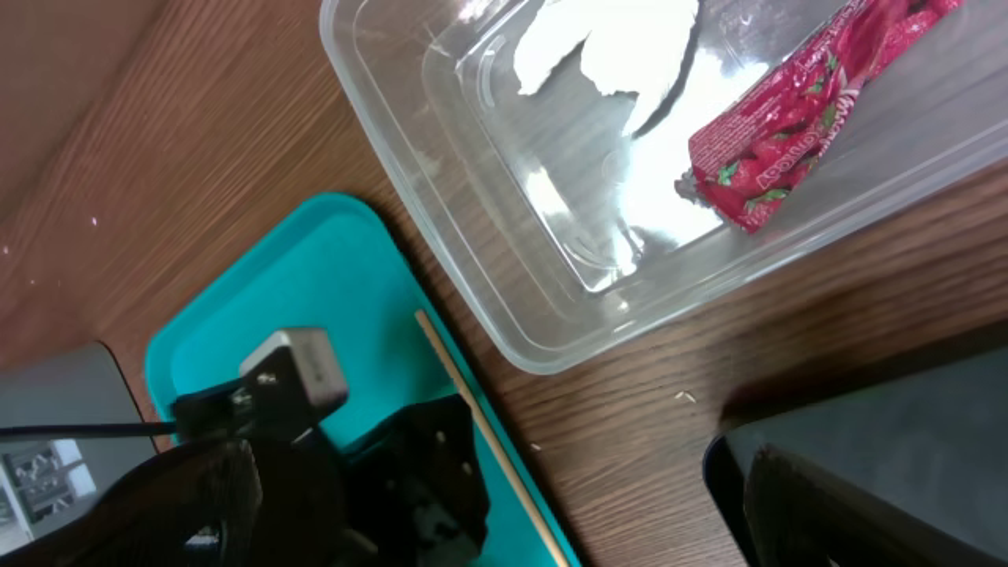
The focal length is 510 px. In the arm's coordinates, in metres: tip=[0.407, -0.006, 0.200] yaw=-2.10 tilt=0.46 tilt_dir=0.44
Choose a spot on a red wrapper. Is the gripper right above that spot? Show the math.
Red wrapper: pixel (758, 148)
Going straight down, the gripper lands at: (641, 284)
Offset right in the picture ≈ 0.050 m
Offset up in the picture ≈ 0.069 m
Picture right, in the arm's axes = (cos(yaw), sin(yaw)) = (cos(-2.10), sin(-2.10)) = (-0.505, -0.863)
Picture up, in the arm's axes = (-sin(yaw), cos(yaw)) = (0.863, -0.505)
Move = offset right × picture right + offset up × picture up = 0.050 × (-0.505, -0.863) + 0.069 × (0.863, -0.505) = (0.034, -0.078) m
Target = tip + move = (0.407, -0.006) + (0.034, -0.078) = (0.441, -0.084) m
Length of the move = √(0.034² + (-0.078)²) = 0.085 m
Lined up (within 0.02 m)? 0.085 ≥ 0.02, so no
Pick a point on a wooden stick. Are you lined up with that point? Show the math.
Wooden stick: pixel (533, 512)
Going straight down, the gripper lands at: (641, 284)
Offset right in the picture ≈ -0.059 m
Offset up in the picture ≈ -0.151 m
Picture right, in the arm's axes = (cos(yaw), sin(yaw)) = (cos(-2.10), sin(-2.10)) = (-0.505, -0.863)
Picture up, in the arm's axes = (-sin(yaw), cos(yaw)) = (0.863, -0.505)
Move = offset right × picture right + offset up × picture up = -0.059 × (-0.505, -0.863) + (-0.151) × (0.863, -0.505) = (-0.101, 0.127) m
Target = tip + move = (0.407, -0.006) + (-0.101, 0.127) = (0.306, 0.121) m
Length of the move = √((-0.101)² + 0.127²) = 0.162 m
Lined up (within 0.02 m)? 0.162 ≥ 0.02, so no
